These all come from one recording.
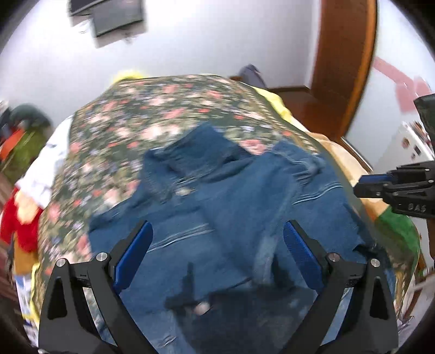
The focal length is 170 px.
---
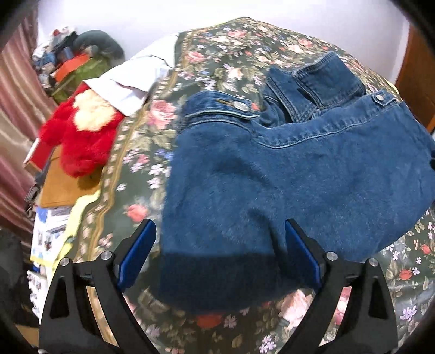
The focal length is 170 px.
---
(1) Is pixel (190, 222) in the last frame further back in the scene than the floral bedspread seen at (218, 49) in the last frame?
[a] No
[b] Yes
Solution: a
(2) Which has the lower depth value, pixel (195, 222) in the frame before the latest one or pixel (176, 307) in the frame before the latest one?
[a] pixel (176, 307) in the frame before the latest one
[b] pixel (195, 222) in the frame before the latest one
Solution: a
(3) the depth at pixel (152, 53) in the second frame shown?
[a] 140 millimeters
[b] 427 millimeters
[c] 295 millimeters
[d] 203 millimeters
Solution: b
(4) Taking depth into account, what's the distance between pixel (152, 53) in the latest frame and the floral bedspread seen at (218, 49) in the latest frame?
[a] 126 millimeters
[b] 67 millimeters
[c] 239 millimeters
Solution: c
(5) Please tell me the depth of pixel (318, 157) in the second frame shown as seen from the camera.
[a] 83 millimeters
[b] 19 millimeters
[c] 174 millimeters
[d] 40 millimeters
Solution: c
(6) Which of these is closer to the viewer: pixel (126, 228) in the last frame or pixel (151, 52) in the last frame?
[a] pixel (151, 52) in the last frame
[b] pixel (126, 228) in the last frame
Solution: b
